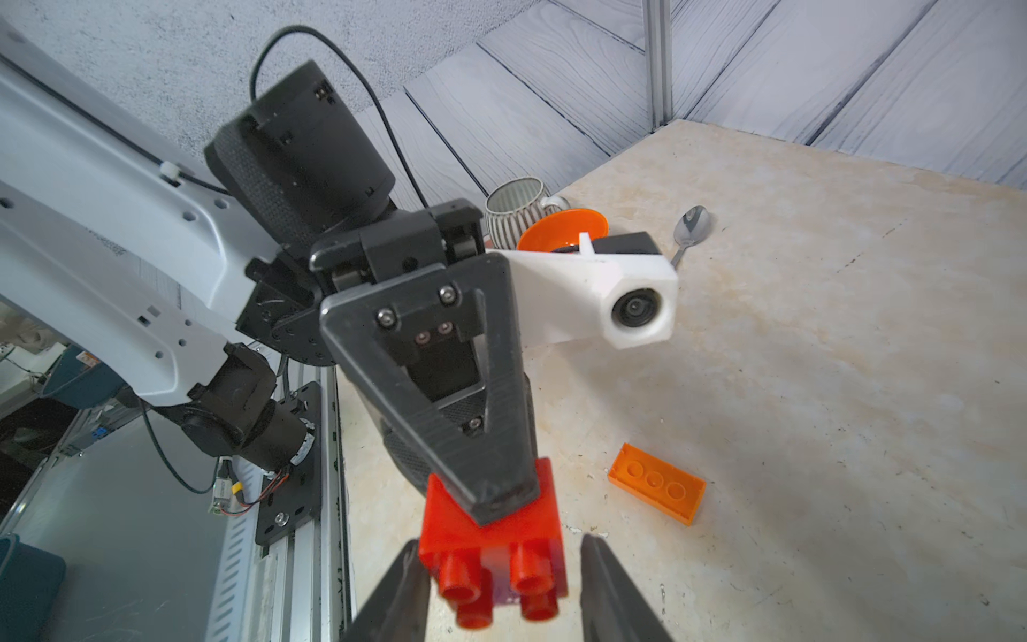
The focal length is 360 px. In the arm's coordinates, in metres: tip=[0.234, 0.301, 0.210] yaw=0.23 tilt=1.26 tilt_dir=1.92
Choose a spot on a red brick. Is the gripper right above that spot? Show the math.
Red brick: pixel (491, 533)
Where the gripper would land: (509, 546)
Error right in the image ≈ 0.002 m
Error up in the image ≈ -0.004 m
Image right, in the arm's axes = (cos(yaw), sin(yaw)) = (cos(0.23), sin(0.23)) = (0.974, 0.228)
Image up, in the arm's axes = (-sin(yaw), cos(yaw)) = (-0.228, 0.974)
Move = error right · image right + error up · image up = 0.002 · (0.974, 0.228) + (-0.004) · (-0.228, 0.974) = (0.003, -0.003) m
Goal = tip + move = (0.234, 0.301) + (0.003, -0.003) = (0.237, 0.298) m
Distance to move = √(0.003² + (-0.003)²) = 0.004 m
Lined up (within 0.02 m)? 0.004 < 0.02, so yes
